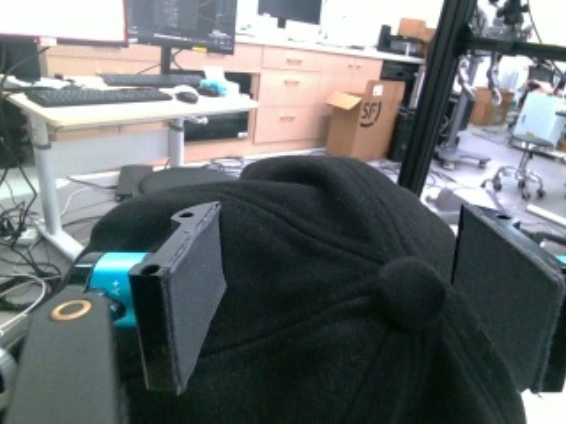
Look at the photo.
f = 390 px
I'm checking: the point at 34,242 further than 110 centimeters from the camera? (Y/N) Y.
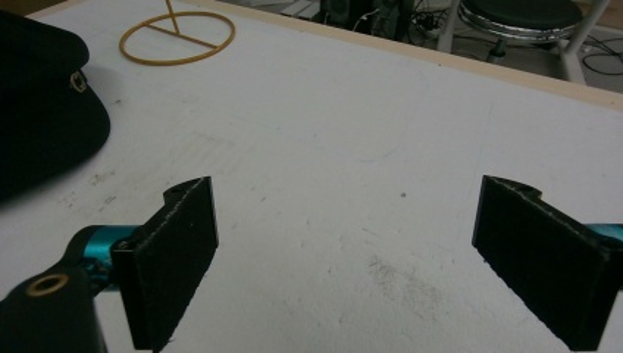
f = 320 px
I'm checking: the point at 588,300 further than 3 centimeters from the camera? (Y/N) Y.
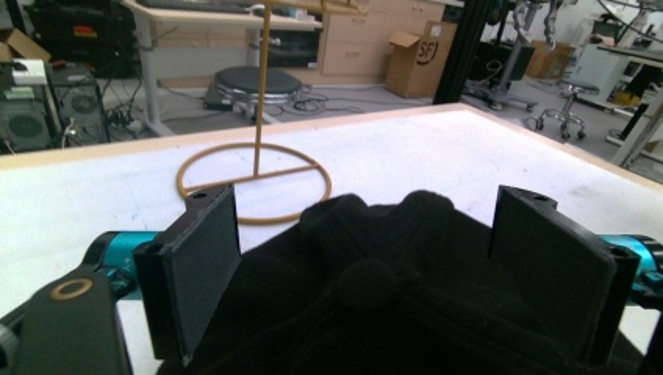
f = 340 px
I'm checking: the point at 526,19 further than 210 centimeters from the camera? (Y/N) Y.
